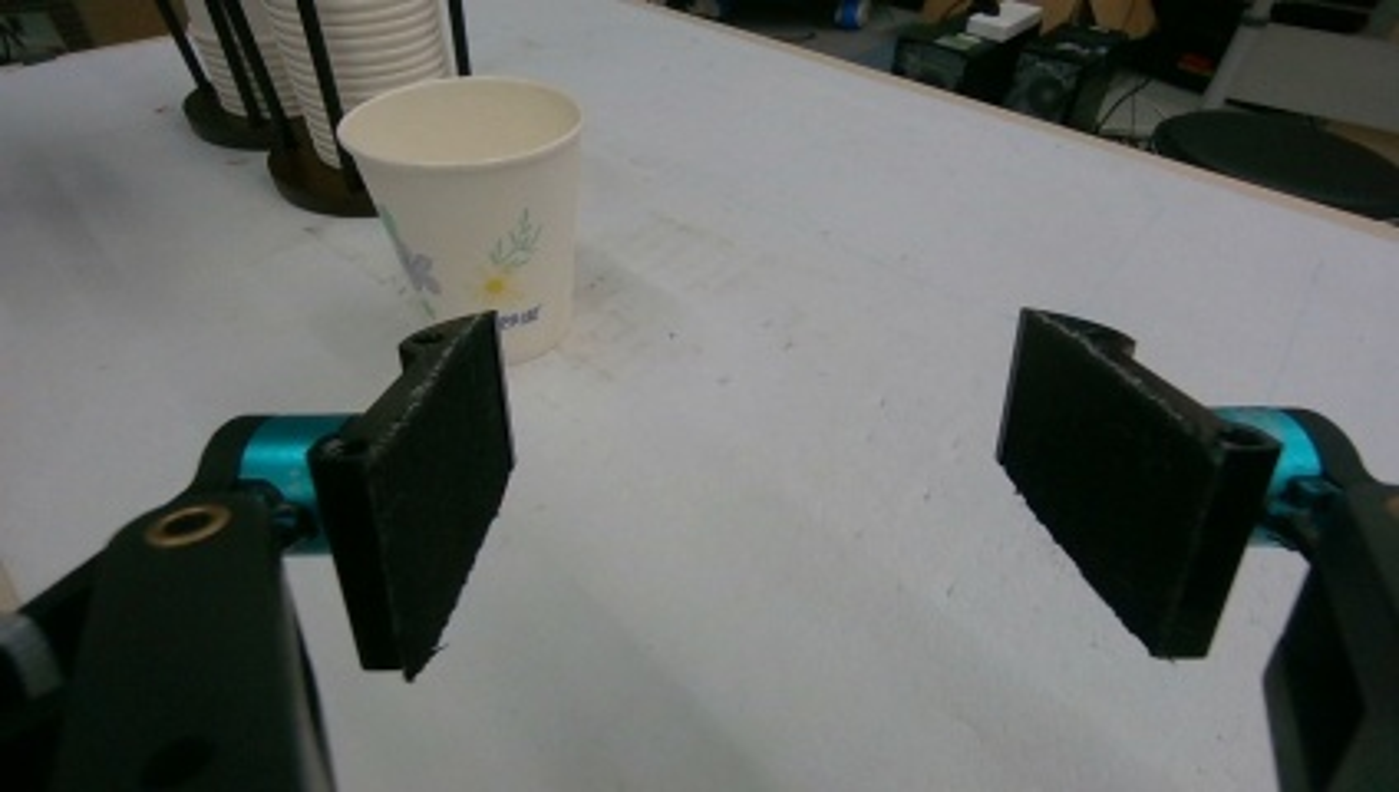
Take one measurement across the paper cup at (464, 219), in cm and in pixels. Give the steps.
Real size: about 5.9 cm
Edge pixels: (384, 219), (575, 219)
Apparent size = 575 - 384 = 191 px
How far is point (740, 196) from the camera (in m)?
0.362
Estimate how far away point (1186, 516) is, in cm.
7.6
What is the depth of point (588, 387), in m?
0.253
